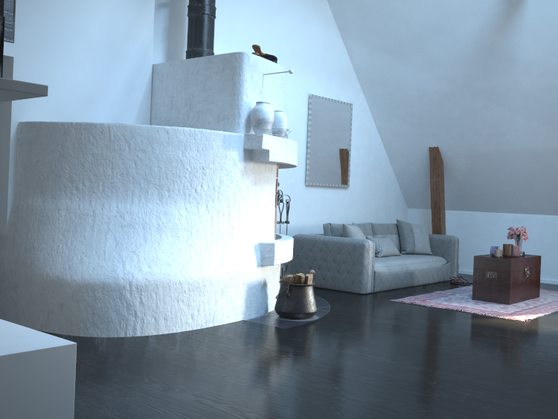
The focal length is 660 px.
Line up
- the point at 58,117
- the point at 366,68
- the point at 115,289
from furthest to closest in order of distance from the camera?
1. the point at 366,68
2. the point at 58,117
3. the point at 115,289

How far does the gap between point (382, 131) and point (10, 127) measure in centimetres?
584

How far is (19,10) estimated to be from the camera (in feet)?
17.6

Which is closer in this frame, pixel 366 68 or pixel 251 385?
pixel 251 385

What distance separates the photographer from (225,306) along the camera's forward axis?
5.46 metres

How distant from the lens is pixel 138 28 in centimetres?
627

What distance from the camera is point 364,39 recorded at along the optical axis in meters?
8.88

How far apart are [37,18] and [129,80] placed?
1.02 m

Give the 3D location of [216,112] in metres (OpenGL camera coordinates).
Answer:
(-0.56, 0.87, -5.85)

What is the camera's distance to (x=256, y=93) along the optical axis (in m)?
5.83

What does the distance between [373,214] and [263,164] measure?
4279 millimetres

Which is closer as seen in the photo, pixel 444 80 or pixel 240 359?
pixel 240 359

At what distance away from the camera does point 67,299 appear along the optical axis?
15.8ft

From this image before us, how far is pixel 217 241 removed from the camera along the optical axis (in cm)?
544

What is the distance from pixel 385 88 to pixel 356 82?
0.43 m

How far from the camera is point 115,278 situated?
4814 mm

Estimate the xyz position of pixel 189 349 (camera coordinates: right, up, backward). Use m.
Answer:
(-0.61, -0.95, -4.53)

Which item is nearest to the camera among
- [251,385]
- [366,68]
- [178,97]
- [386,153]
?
[251,385]

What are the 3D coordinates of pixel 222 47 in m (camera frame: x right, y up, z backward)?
(-0.63, 1.82, -7.37)

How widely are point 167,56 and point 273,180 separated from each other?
184 centimetres

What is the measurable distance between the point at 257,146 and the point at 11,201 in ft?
6.79

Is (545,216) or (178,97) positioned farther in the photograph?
(545,216)

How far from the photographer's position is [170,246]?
5.13m
